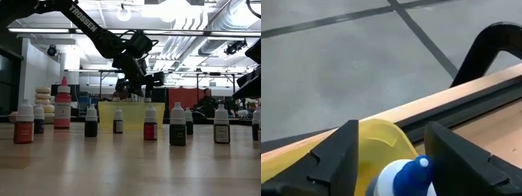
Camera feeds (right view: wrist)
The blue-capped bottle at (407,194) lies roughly 26 mm from the fingertips.
